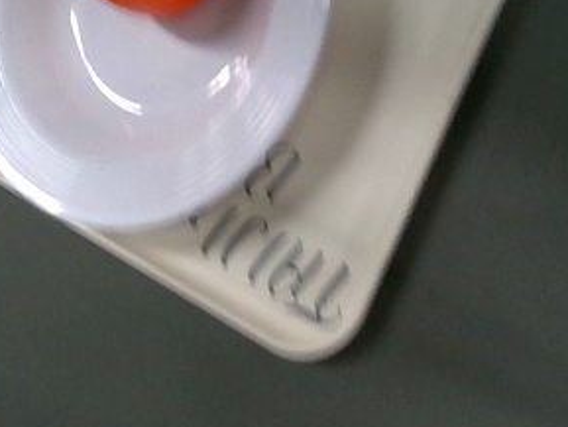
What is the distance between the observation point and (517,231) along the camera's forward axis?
12.35 inches

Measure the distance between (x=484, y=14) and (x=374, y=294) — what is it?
0.427ft

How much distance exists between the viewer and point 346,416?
0.35m

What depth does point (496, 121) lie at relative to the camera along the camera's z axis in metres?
0.32

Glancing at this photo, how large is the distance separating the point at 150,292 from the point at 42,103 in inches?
4.71

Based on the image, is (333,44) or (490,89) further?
(333,44)

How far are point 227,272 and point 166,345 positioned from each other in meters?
0.05

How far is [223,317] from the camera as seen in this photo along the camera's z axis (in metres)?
0.37

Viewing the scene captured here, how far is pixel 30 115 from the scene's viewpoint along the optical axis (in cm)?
41.7

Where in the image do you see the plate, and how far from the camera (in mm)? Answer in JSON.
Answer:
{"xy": [6, 109], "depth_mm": 418}

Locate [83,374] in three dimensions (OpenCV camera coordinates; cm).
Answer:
(-10.8, 8.7, 41.7)

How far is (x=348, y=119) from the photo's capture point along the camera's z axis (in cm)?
34.5

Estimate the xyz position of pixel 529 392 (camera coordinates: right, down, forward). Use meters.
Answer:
(0.102, 0.075, 0.312)

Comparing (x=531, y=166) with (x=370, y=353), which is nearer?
(x=531, y=166)

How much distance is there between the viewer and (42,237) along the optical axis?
16.95 inches

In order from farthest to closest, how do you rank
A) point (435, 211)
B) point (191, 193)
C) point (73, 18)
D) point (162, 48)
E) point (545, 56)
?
point (73, 18) > point (162, 48) > point (191, 193) > point (435, 211) > point (545, 56)

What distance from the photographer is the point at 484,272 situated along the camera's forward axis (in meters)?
0.32

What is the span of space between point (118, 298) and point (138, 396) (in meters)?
0.05
